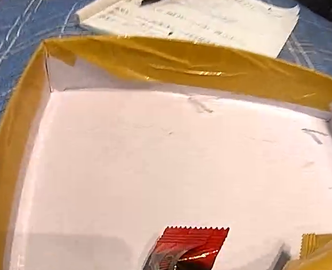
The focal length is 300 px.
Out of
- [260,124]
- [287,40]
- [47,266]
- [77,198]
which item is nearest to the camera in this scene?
[47,266]

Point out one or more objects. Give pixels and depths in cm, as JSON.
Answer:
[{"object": "gold-rimmed tray", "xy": [178, 60], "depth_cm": 19.0}]

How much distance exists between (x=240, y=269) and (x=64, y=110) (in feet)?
0.474

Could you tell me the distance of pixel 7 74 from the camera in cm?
23.2

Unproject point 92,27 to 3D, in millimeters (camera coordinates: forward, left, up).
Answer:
(245, 64, 97)

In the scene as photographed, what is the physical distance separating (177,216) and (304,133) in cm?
12.0

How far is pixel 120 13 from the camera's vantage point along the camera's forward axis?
0.870 feet

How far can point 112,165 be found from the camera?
0.166 m

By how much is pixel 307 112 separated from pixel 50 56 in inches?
7.48

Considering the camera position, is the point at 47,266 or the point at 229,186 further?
the point at 229,186

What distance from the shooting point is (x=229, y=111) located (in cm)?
20.4

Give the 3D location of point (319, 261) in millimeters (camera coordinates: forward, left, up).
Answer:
(100, -63, -48)

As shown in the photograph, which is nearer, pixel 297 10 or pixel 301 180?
pixel 301 180

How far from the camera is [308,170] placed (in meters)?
0.185

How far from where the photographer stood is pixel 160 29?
0.834ft

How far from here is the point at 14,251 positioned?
0.126 m

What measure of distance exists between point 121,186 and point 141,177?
13 mm

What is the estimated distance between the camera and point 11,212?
0.132 metres
